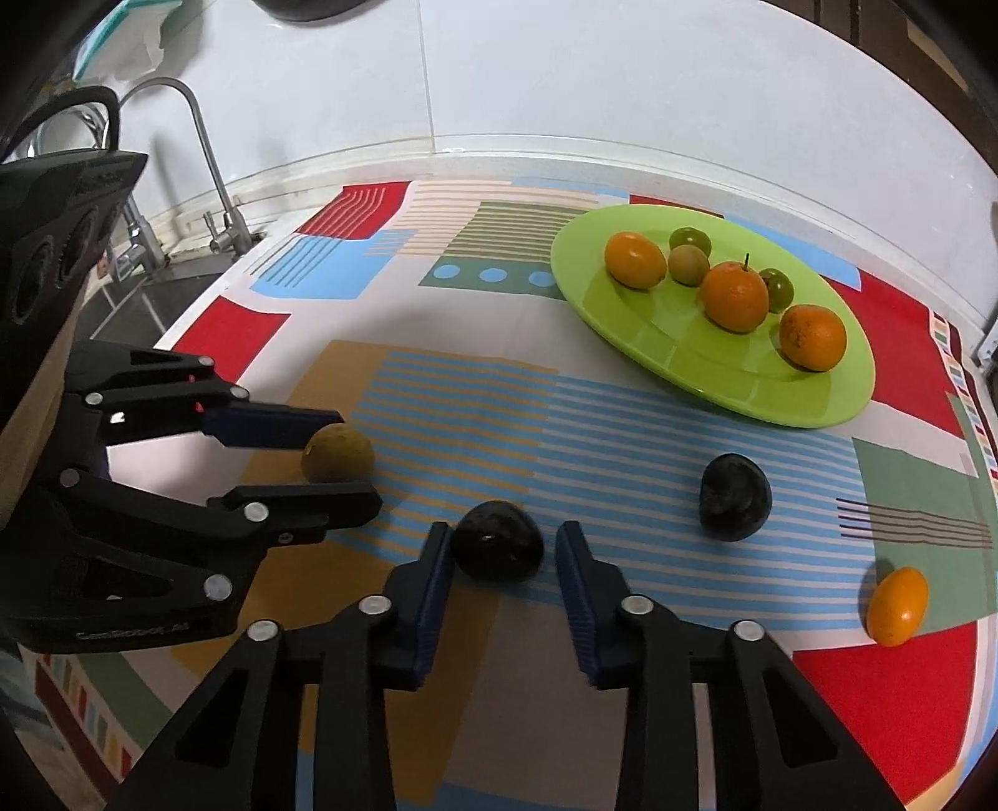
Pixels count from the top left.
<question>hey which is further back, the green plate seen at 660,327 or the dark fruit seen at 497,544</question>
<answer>green plate</answer>
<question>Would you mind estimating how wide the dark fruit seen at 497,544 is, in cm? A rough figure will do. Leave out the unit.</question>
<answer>3</answer>
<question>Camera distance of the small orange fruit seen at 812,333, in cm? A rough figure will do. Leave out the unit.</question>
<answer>14</answer>
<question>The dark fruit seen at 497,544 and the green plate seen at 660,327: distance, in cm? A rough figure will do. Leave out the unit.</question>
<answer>14</answer>
